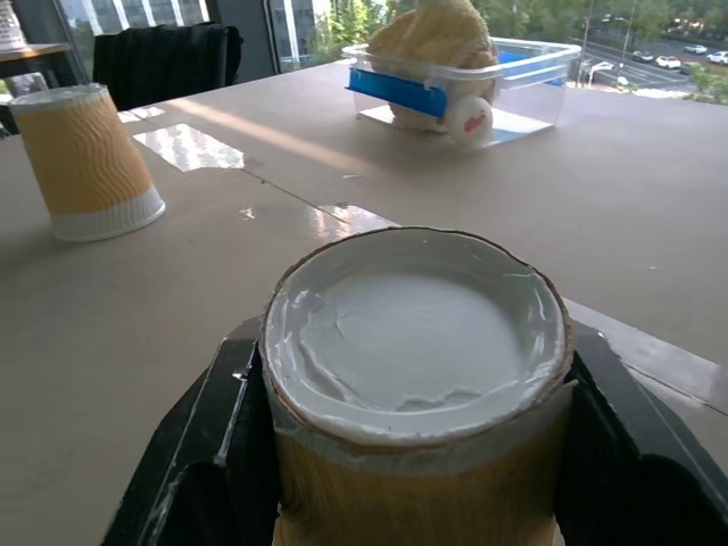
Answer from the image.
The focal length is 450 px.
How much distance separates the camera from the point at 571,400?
3 in
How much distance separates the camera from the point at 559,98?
15 in
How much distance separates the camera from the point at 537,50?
15 in
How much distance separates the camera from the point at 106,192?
11 in
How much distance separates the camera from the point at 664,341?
7 in
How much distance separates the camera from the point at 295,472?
3 in
